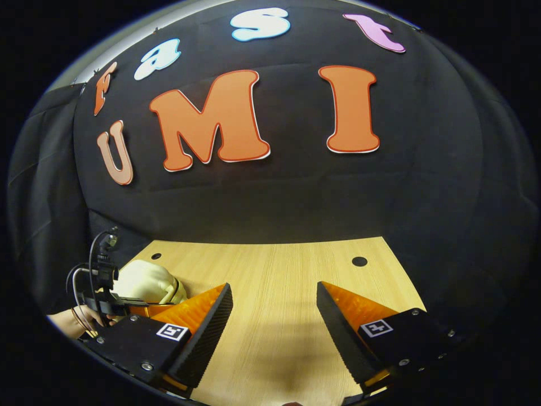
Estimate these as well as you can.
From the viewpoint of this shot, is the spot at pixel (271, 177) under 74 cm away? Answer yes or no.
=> yes
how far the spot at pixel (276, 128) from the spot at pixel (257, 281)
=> It comes to 51.4 cm.
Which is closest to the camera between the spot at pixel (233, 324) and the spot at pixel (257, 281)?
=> Should be the spot at pixel (233, 324).
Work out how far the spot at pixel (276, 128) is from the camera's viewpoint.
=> It's 43.6 cm away.
